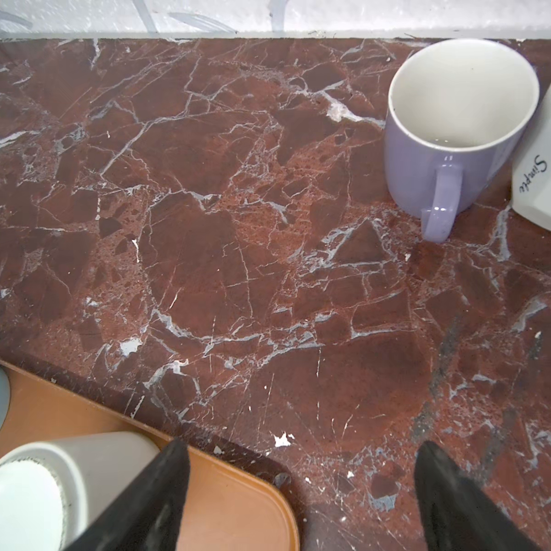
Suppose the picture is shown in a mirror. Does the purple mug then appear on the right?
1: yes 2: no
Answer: 2
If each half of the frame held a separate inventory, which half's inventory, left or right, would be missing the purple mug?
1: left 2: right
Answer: 1
